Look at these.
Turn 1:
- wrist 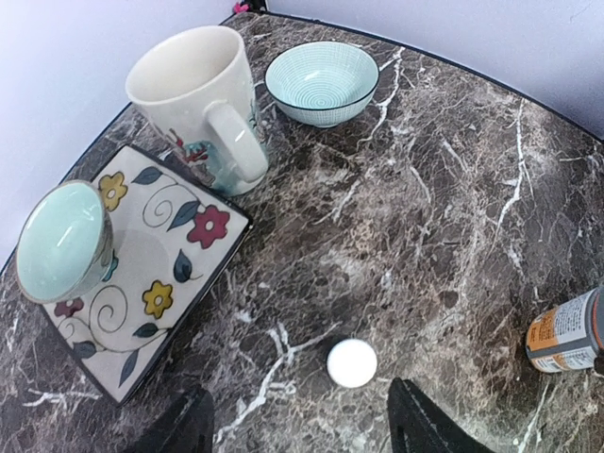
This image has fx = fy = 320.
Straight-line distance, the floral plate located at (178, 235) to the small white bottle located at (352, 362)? 0.194 m
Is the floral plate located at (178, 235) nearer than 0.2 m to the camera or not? nope
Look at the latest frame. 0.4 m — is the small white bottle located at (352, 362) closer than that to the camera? yep
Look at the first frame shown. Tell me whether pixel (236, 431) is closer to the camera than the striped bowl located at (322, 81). yep
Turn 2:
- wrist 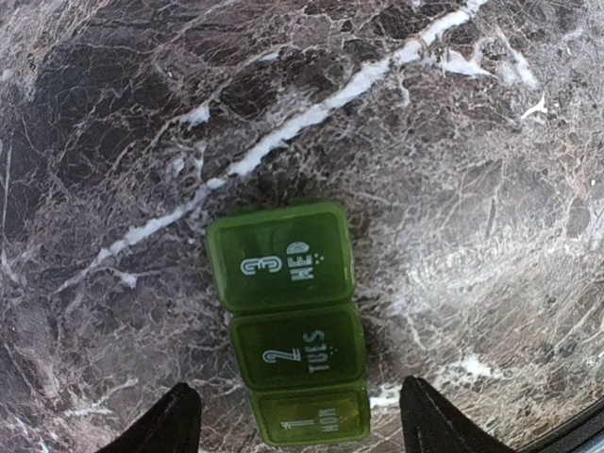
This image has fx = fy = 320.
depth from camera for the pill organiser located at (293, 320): 0.092 m
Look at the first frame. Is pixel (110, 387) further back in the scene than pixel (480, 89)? nope
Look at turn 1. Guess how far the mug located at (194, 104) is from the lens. 0.189 m
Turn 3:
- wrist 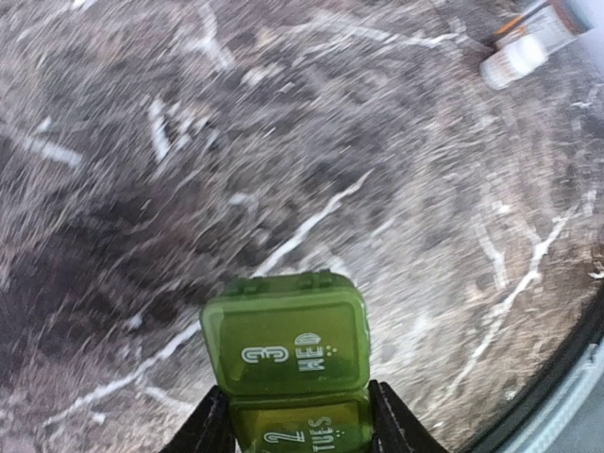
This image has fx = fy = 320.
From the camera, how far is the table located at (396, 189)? 0.211 m
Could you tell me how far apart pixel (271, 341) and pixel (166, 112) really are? 0.161 m
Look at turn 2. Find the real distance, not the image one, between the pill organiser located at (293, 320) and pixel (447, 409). 0.051 m
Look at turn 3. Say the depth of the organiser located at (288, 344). 0.073 m
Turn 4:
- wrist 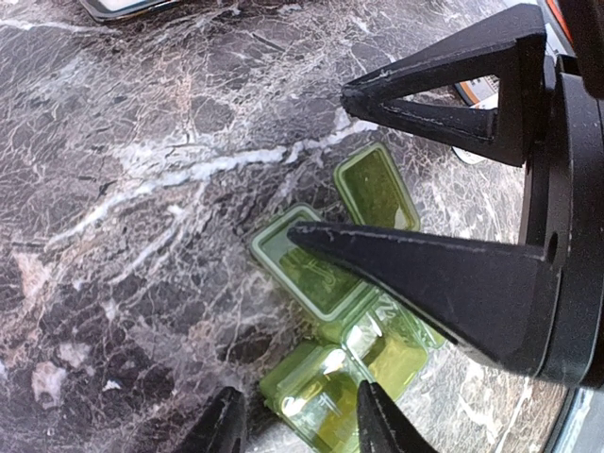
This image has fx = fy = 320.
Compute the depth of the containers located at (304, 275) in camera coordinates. 0.109 m
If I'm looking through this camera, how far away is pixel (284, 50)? 0.134 m
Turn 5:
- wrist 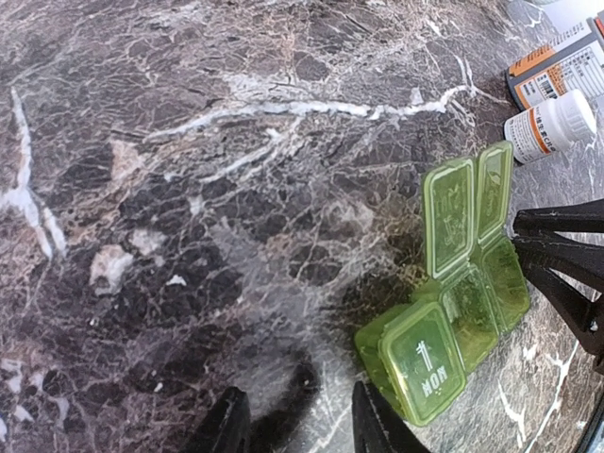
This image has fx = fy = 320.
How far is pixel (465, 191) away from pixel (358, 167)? 0.044 m
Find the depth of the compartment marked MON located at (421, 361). 0.095 m
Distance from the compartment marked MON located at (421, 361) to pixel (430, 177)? 0.059 m
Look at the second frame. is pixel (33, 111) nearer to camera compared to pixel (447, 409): nope
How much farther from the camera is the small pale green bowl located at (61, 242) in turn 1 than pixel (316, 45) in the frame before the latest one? 0.121 m
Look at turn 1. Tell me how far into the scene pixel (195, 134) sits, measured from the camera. 0.214 m
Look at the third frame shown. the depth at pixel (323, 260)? 0.194 m
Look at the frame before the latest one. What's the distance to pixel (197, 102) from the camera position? 0.113 m
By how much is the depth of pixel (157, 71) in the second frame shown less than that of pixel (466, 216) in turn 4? 0.066 m
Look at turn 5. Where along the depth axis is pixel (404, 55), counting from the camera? 0.153 m
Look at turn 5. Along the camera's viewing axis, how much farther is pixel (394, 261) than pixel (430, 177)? 0.033 m
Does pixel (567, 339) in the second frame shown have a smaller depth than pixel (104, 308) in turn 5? nope
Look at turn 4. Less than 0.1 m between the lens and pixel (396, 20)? nope
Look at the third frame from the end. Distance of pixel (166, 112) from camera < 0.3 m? yep
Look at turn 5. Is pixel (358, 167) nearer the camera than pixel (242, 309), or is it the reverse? pixel (242, 309)
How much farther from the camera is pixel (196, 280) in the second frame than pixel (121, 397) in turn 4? 0.033 m
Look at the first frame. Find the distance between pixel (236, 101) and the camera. 0.211 m
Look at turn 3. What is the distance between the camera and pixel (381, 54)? 0.221 m
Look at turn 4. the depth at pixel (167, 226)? 0.102 m
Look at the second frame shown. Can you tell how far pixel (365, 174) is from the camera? 0.106 m
